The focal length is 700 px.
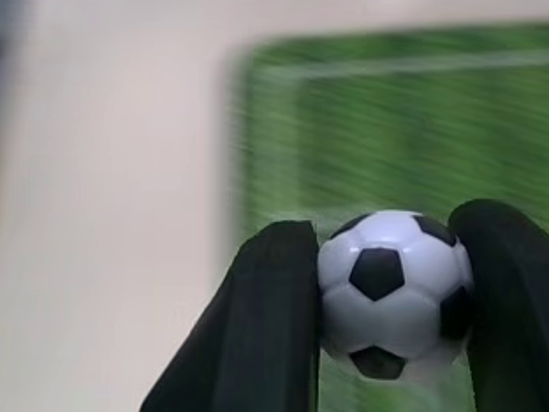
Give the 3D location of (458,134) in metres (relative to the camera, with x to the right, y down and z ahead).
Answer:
(0.053, -0.020, 0.194)

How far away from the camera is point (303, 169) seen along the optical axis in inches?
7.67

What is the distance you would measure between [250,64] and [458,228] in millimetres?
135

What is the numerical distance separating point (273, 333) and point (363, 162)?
12.9 centimetres

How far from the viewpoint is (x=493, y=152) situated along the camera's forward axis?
19.0 centimetres

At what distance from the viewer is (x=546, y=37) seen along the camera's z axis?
0.206 m

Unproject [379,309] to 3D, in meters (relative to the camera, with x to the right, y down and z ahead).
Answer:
(0.012, 0.012, 0.082)

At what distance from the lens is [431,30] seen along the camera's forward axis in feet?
0.697

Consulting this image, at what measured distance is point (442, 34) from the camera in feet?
0.693

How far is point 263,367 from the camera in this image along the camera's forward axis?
6.6cm

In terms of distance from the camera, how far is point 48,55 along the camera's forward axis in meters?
0.221

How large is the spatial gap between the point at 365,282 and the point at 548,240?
0.022 meters

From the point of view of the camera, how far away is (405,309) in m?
0.081

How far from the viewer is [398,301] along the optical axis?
81 mm

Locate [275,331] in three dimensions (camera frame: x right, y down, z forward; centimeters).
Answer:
(0.0, 1.2, 7.0)

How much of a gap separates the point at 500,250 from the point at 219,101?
0.469 feet

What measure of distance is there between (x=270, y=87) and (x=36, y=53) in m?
0.074

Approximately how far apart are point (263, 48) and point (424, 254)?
0.146m
